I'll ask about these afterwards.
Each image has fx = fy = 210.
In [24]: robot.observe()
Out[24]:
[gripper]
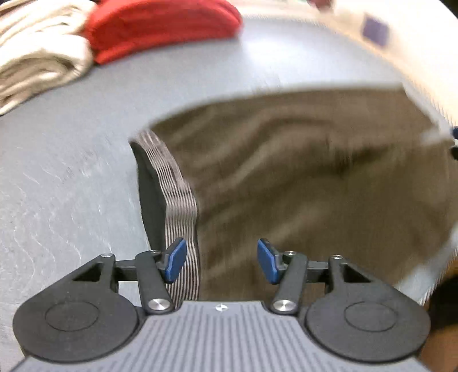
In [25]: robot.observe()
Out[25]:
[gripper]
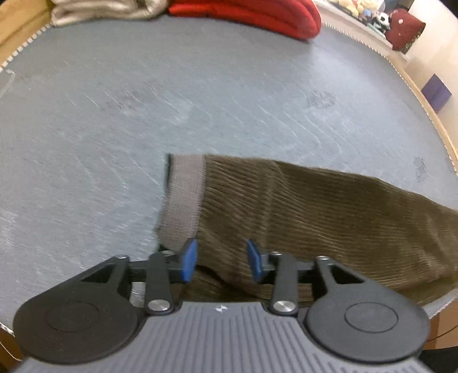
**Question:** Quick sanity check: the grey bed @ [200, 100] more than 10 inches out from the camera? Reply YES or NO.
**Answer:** YES

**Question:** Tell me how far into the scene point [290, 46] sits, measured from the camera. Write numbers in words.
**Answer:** twenty-two inches

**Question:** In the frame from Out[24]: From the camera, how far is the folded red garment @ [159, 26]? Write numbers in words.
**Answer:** twenty-one inches

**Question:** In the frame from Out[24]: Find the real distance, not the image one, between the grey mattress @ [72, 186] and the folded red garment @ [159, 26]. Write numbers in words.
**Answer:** twenty-four inches

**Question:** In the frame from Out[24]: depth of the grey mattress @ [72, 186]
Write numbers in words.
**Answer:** eleven inches

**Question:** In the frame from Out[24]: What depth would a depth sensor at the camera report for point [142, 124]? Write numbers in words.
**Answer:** fourteen inches

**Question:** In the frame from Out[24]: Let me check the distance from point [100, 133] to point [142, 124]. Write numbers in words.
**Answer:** three inches

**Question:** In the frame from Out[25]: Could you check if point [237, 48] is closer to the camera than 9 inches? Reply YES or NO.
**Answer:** NO

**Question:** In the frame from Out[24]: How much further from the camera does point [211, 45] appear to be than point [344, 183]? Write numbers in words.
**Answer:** thirteen inches

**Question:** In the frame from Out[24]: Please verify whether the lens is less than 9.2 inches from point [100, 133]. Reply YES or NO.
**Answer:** NO

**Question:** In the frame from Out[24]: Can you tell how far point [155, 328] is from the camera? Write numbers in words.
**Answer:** two inches

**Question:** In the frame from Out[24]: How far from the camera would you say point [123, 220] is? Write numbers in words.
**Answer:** ten inches

